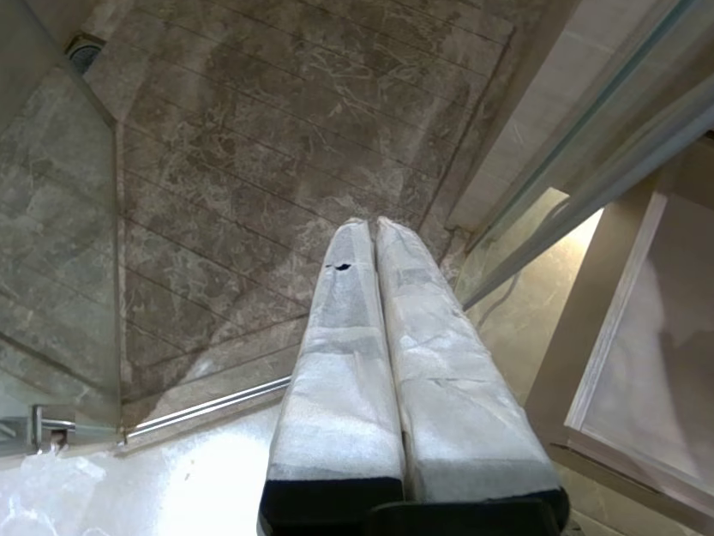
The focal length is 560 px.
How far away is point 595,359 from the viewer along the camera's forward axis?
59.7 centimetres

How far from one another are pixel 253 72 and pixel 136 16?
27.6 centimetres

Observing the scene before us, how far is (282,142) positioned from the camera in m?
1.038

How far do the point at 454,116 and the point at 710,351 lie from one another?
1.905ft

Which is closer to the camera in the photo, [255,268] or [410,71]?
[255,268]

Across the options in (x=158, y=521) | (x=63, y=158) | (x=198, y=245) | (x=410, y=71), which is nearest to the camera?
(x=63, y=158)

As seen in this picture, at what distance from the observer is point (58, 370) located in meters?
0.693

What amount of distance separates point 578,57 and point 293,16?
756mm

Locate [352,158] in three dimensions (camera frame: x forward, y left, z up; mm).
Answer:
(1039, 10, 203)

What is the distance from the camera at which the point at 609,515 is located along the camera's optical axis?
2.976 feet

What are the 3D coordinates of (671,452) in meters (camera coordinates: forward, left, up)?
(0.709, -0.386, -0.227)

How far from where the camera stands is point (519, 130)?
0.665m

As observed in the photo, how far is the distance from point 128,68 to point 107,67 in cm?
4.1

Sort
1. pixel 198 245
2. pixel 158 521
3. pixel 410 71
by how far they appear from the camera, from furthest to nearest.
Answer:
pixel 410 71 → pixel 198 245 → pixel 158 521

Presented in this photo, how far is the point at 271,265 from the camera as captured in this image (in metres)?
0.975

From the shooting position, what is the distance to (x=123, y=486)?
2.898 ft

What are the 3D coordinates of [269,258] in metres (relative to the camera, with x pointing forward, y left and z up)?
(0.978, 0.155, 0.016)

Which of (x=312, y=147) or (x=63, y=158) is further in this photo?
(x=312, y=147)

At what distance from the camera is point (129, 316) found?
94.2 centimetres

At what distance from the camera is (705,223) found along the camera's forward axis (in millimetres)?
781

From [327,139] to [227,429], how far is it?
54.9 cm

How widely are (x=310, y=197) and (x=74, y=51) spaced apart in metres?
0.564
